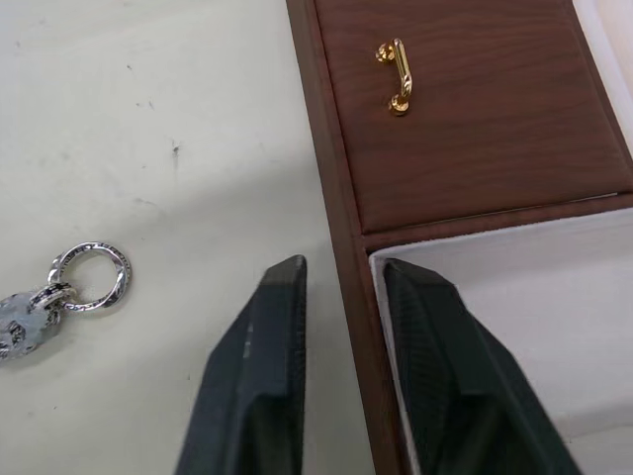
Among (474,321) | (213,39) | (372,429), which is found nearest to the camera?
(474,321)

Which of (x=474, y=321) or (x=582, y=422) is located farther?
(x=582, y=422)

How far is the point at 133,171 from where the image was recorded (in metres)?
0.118

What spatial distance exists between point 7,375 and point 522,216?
0.139m

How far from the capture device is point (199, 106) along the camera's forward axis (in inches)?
4.89

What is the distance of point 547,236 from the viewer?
0.104 metres

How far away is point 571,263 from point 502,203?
29 mm

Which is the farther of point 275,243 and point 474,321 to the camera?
point 275,243

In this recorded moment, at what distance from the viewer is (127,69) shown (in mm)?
126

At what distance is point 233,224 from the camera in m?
0.115

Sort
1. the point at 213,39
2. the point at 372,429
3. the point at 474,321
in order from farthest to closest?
1. the point at 213,39
2. the point at 372,429
3. the point at 474,321

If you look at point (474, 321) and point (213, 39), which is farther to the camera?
point (213, 39)

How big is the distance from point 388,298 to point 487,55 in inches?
2.93

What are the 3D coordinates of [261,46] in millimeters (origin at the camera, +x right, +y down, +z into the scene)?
(-18, -64, 130)

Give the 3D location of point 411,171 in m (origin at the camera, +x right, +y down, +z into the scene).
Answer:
(0.024, -0.016, 0.097)

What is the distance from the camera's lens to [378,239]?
9.3 centimetres

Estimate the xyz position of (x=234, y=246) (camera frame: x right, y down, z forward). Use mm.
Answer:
(-24, 3, 113)

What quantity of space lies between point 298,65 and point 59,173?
8.2cm

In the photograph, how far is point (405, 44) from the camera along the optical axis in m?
0.105

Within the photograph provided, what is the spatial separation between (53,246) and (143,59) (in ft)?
0.218

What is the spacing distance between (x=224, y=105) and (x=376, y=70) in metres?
0.051

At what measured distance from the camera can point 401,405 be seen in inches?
3.26

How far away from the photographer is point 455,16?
4.30 inches
